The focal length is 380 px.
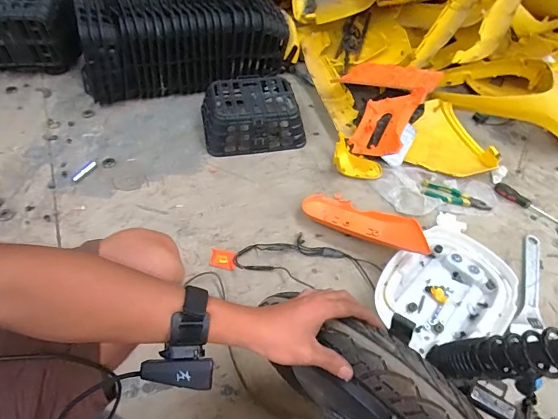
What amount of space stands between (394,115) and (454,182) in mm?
272

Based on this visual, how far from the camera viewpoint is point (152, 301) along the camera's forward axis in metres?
0.357

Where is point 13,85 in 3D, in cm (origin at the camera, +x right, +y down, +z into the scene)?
(-83.7, -39.1, 120.9)

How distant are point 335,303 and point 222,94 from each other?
0.938 meters

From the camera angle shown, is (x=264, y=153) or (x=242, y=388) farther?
(x=264, y=153)

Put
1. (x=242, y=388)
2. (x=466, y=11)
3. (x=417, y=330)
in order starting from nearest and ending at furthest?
(x=242, y=388), (x=417, y=330), (x=466, y=11)

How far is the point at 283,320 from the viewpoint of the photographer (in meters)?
0.397

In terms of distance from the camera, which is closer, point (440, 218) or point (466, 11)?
point (440, 218)

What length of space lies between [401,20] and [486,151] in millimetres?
698

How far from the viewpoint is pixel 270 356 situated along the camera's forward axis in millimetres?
391

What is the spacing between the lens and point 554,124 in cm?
116.6

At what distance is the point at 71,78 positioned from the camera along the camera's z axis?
1.248m

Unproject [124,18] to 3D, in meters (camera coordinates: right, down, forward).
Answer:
(-0.460, -0.570, 1.139)

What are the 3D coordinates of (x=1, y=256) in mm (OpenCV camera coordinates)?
(-223, 37, 308)

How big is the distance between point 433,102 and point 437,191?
37.0cm

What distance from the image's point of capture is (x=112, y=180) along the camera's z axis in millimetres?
1041

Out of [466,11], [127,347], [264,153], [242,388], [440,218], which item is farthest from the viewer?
[466,11]

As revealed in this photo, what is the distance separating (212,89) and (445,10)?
0.959m

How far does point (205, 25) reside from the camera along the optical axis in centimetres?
114.7

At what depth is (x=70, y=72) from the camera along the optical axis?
4.071ft

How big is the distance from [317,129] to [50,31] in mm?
864

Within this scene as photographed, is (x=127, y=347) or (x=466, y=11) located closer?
(x=127, y=347)

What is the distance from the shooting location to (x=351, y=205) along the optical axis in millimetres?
1034
